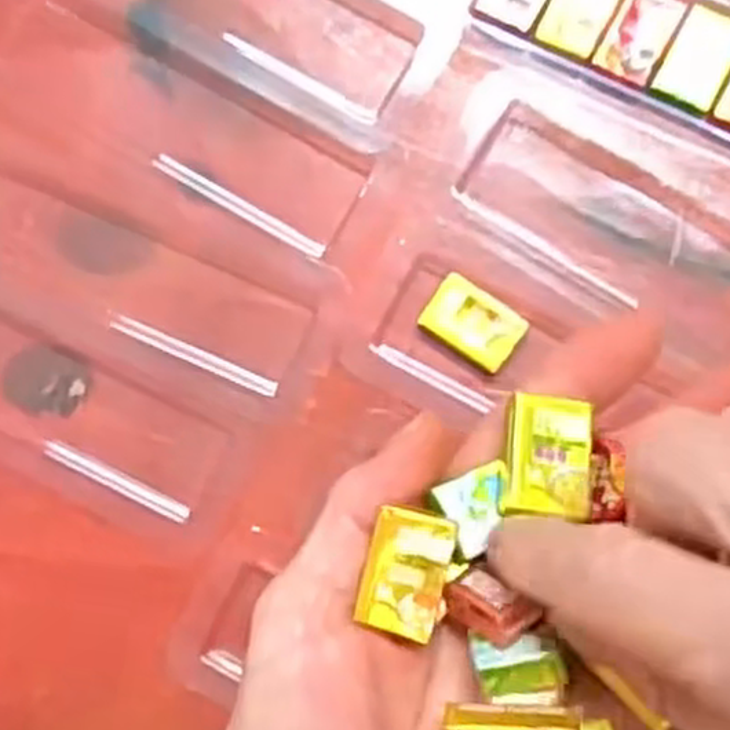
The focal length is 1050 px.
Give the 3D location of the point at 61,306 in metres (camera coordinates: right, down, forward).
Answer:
(-0.089, -0.017, 0.299)

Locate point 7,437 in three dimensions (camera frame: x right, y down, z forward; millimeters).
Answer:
(-105, 21, 299)

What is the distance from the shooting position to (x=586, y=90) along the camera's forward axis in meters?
0.29

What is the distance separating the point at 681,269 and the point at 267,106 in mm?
122

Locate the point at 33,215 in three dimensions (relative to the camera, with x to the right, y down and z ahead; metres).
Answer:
(-0.098, -0.044, 0.300)

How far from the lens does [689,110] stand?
0.29 m

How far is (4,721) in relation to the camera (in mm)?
289

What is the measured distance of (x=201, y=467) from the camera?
291 mm

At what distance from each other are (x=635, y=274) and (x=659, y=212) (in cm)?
1.8

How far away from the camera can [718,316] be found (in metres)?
0.29

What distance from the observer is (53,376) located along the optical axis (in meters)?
0.30

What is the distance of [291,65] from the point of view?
30.1cm

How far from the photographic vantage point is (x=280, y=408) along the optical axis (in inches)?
11.39

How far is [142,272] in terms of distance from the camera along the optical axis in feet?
0.97

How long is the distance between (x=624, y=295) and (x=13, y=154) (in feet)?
0.58
